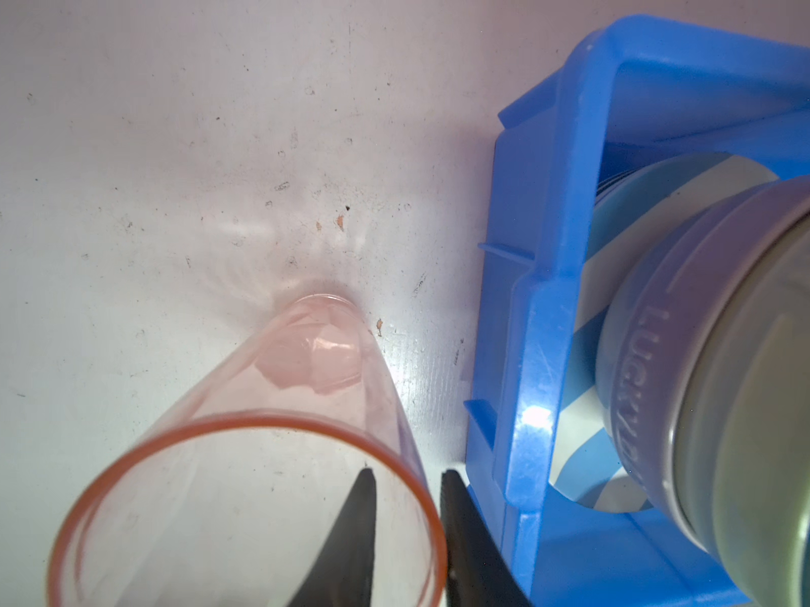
- What about the blue bin near (x=530, y=368), within 0.03 metres of the jaw tips?
- no
